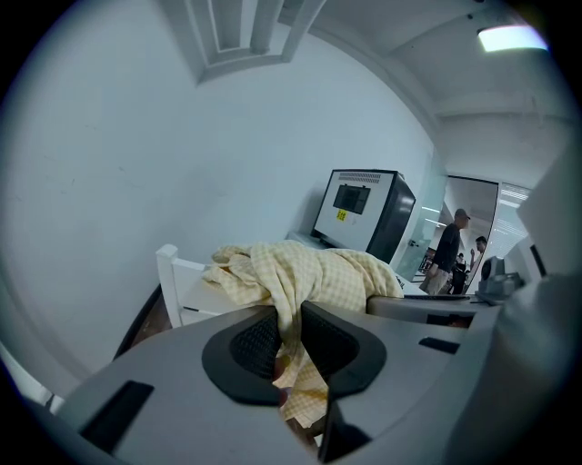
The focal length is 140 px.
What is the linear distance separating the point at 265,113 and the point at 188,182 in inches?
25.56

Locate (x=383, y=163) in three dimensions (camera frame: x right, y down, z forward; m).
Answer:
(0.852, -0.645, 1.046)

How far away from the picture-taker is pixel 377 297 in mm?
118

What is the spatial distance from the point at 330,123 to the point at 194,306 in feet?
4.024

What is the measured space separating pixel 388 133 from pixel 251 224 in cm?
150.2

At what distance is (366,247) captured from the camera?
1.844 ft

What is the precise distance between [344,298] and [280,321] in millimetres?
59

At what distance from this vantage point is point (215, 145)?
693 mm

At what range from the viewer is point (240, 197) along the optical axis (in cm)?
83.5

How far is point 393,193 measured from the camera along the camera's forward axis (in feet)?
1.630

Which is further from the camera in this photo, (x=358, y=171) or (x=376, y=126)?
(x=376, y=126)

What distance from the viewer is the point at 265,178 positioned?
84.5 cm

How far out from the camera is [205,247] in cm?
85.4

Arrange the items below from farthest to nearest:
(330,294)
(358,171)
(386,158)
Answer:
(386,158), (358,171), (330,294)

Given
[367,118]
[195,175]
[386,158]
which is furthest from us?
[386,158]

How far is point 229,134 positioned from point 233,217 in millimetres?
529

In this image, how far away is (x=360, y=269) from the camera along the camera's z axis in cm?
12.5

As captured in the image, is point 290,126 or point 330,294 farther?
point 290,126

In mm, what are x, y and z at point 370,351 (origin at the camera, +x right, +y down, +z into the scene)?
(33, 50, 42)

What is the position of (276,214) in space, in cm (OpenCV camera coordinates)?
(-9.7, -13.0, 93.8)

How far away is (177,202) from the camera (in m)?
0.717

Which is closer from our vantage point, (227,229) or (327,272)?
(327,272)

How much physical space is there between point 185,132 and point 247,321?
3.481 ft
